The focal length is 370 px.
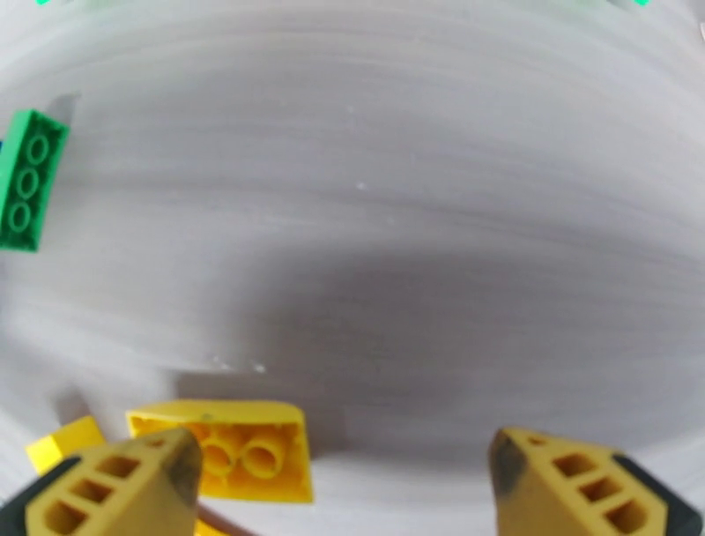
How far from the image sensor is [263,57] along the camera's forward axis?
125 mm

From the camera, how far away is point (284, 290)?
12.3 centimetres

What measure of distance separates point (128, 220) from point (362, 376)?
0.354 feet

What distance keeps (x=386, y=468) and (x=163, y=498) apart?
0.271ft

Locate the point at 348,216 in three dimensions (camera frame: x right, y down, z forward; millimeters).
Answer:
(0, -18, 123)

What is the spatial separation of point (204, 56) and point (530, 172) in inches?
5.50

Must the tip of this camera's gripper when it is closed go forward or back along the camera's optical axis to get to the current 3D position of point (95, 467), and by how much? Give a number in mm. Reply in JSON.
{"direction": "back", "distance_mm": 31}

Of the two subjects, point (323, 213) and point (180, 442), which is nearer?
point (180, 442)

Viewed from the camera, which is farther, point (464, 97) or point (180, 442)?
point (464, 97)

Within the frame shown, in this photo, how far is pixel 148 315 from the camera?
0.12 metres

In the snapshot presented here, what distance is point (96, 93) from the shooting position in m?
0.13

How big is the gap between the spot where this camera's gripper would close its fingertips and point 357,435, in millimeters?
33

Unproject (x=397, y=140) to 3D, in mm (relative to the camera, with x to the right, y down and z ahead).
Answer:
(17, -45, 123)

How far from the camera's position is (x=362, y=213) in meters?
0.12

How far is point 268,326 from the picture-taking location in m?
0.12

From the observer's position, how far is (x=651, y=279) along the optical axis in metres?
0.12

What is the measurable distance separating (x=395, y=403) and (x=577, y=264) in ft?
0.28

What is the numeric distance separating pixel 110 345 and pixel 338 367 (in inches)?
3.74

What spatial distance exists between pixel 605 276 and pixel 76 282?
0.22 metres

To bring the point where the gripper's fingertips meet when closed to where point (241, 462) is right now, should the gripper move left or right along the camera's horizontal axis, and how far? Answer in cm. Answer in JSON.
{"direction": "left", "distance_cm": 3.6}

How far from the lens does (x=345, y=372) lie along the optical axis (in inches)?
4.79

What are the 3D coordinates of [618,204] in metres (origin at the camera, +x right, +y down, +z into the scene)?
(0.113, -0.027, 0.119)

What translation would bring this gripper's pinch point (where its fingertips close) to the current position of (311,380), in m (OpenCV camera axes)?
(-0.015, -0.011, 0.032)

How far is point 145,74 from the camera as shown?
12.7 centimetres
